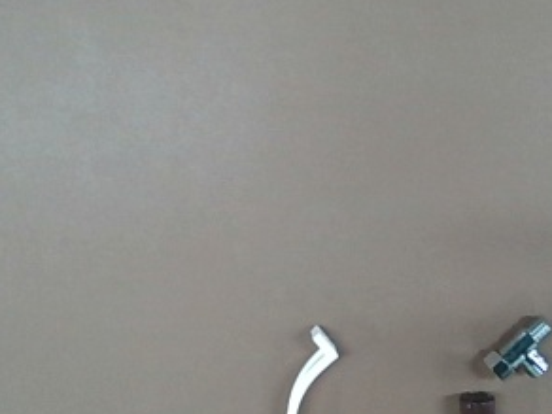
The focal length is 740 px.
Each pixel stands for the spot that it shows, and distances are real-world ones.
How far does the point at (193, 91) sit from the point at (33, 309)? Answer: 22.6 centimeters
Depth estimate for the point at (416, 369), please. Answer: 60.0 centimeters
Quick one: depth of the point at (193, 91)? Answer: 60.1 centimeters
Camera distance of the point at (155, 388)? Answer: 62.0 centimeters
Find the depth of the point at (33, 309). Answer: 62.5 centimeters
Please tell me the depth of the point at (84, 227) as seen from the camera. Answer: 61.6 centimeters
